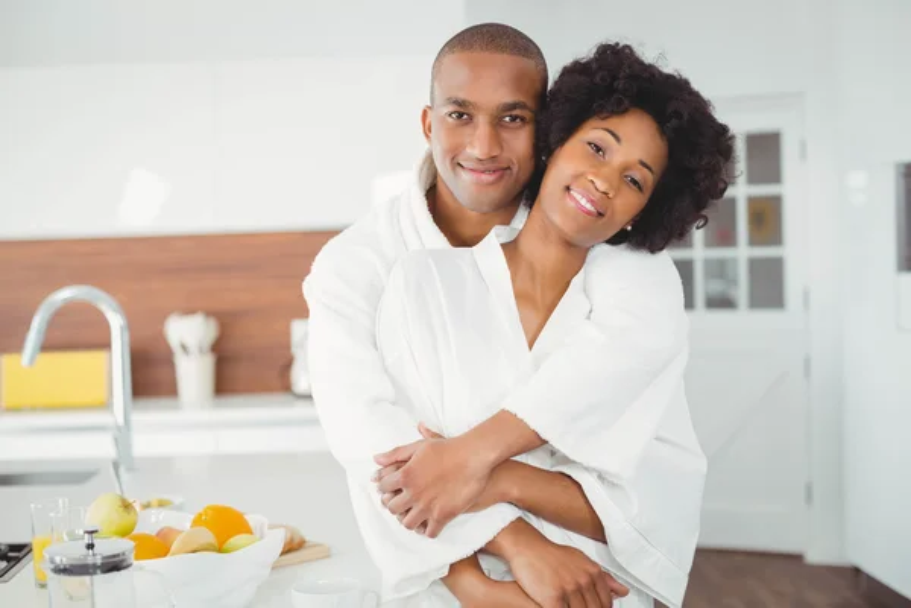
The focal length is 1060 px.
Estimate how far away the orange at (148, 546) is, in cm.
161.1
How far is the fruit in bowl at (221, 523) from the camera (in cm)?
169.0
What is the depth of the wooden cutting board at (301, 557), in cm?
188.8
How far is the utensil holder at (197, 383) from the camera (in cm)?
447.3
